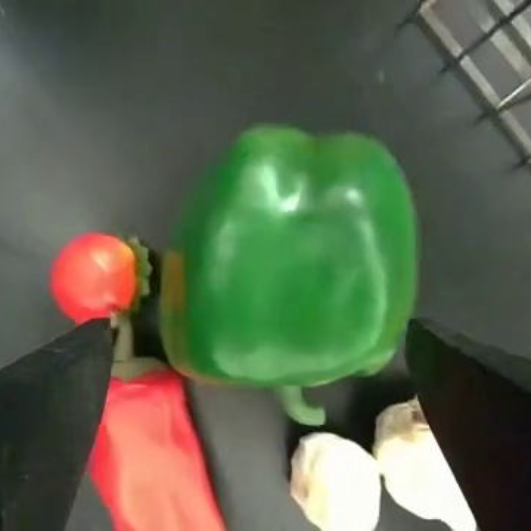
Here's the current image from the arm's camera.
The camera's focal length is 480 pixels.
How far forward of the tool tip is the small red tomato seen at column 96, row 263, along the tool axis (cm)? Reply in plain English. Along the gripper's pointing direction, the small red tomato seen at column 96, row 263 lies ahead of the fingertips by 5.6 centimeters.
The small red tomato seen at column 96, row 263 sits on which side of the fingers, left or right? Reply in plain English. Relative to the end effector, the small red tomato seen at column 96, row 263 falls on the left.
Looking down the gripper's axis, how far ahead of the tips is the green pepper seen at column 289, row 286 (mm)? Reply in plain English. The green pepper seen at column 289, row 286 lies ahead of the gripper tips, along the gripper axis, by 15 millimeters.
